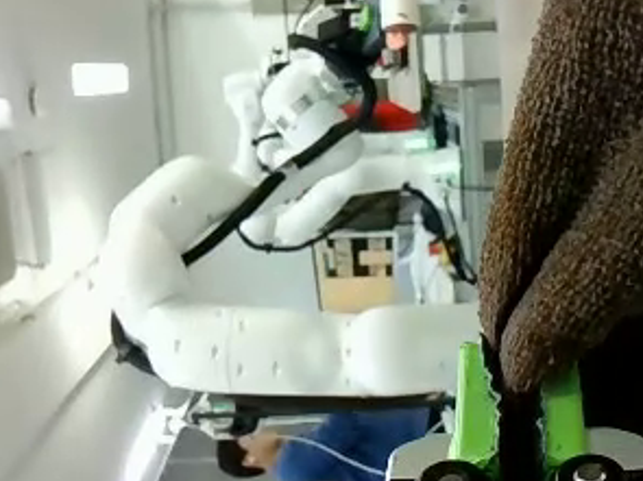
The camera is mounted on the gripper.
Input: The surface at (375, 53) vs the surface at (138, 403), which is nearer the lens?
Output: the surface at (375, 53)
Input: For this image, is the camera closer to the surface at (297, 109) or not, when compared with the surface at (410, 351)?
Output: no
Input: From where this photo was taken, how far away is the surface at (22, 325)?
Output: 11.3 ft
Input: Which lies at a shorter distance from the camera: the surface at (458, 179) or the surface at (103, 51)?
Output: the surface at (458, 179)
